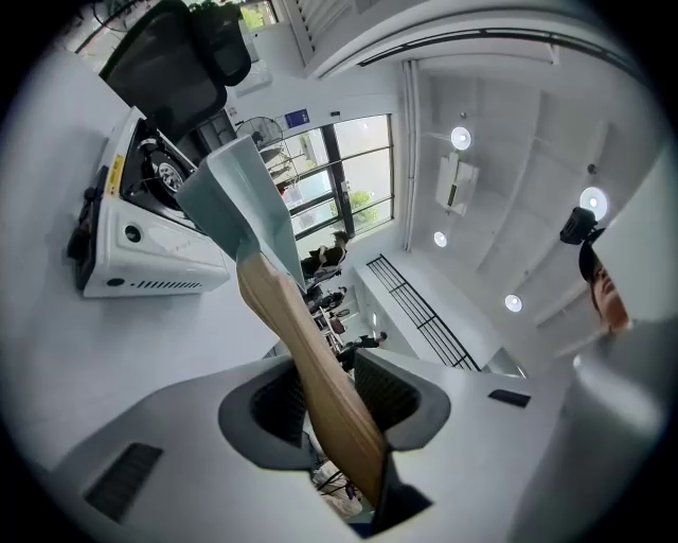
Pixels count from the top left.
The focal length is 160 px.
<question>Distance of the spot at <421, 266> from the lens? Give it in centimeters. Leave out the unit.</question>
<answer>519</answer>
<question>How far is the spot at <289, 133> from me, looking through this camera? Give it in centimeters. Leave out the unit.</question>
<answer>237</answer>
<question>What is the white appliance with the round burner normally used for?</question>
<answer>Cooking or heating food</answer>
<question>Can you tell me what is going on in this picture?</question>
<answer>A gripper with black fingers holds a grey-blue utensil by its wooden handle near a white portable stove, in a bright room with people in the background.</answer>
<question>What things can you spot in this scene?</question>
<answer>Portable stove, wooden-handled utensil, gripper, office chair, fan, people, windows, ceiling lights, black railing</answer>
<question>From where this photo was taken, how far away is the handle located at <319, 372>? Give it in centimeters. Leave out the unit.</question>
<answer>8</answer>
